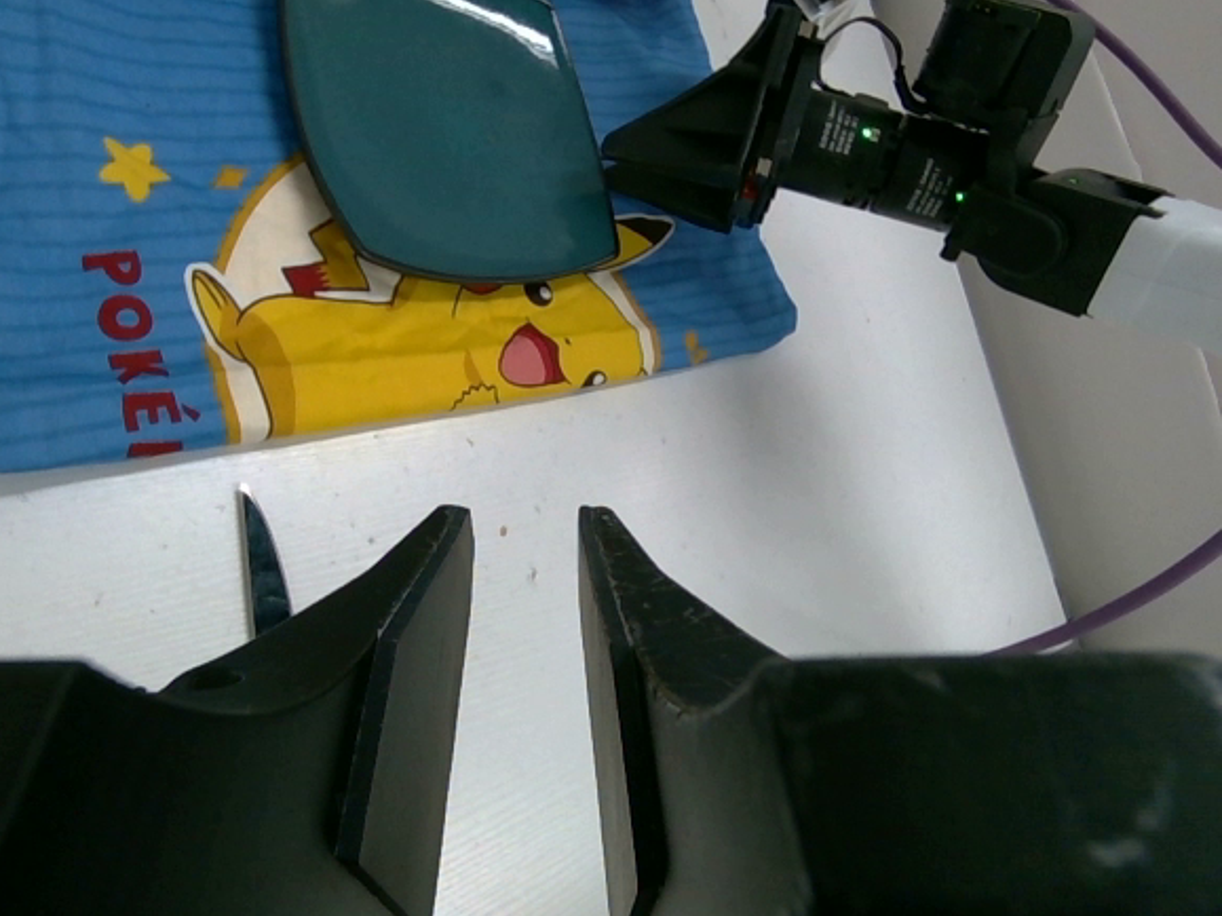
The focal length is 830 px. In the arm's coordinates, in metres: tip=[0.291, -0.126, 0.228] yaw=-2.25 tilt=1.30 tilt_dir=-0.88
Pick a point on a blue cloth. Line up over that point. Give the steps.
Blue cloth: at (85, 60)
Going straight down, the gripper lands at: (214, 631)
Error right in the picture ≈ -0.085 m
Error up in the picture ≈ 0.222 m
Picture right, in the arm's axes = (cos(yaw), sin(yaw)) = (cos(-2.25), sin(-2.25)) = (-0.628, -0.778)
Picture up, in the arm's axes = (-sin(yaw), cos(yaw)) = (0.778, -0.628)
Move = error right × picture right + error up × picture up = -0.085 × (-0.628, -0.778) + 0.222 × (0.778, -0.628) = (0.226, -0.073) m
Target = tip + move = (0.291, -0.126) + (0.226, -0.073) = (0.517, -0.199) m
Length of the move = √(0.226² + (-0.073)²) = 0.237 m
Lined up before moving (within 0.02 m)? 0.237 ≥ 0.02, so no
